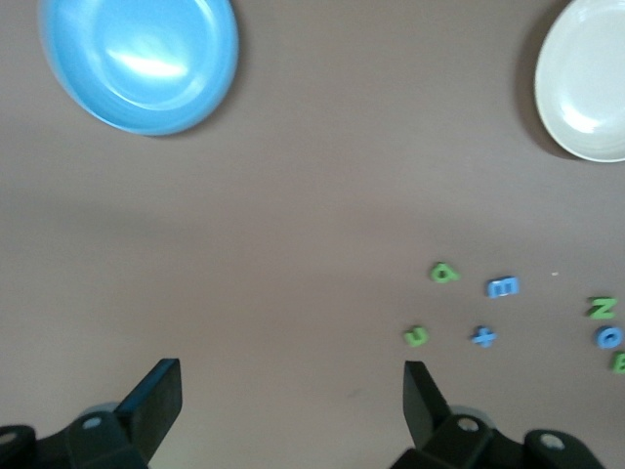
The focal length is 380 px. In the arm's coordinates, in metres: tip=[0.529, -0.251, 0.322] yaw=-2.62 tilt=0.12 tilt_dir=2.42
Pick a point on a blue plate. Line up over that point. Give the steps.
Blue plate: pixel (148, 65)
Where the gripper would land: (297, 237)
Gap right in the picture ≈ -0.163 m
Gap up in the picture ≈ 0.204 m
Picture right, in the arm's axes = (cos(yaw), sin(yaw)) = (cos(-2.62), sin(-2.62)) = (-0.867, -0.498)
Picture up, in the arm's axes = (-sin(yaw), cos(yaw)) = (0.498, -0.867)
Move = gap right × picture right + gap up × picture up = -0.163 × (-0.867, -0.498) + 0.204 × (0.498, -0.867) = (0.243, -0.096) m
New position = tip + move = (0.529, -0.251) + (0.243, -0.096) = (0.772, -0.347) m
Distance to move = √(0.243² + (-0.096)²) = 0.261 m
Lined up to begin with (within 0.02 m)? 0.261 ≥ 0.02, so no
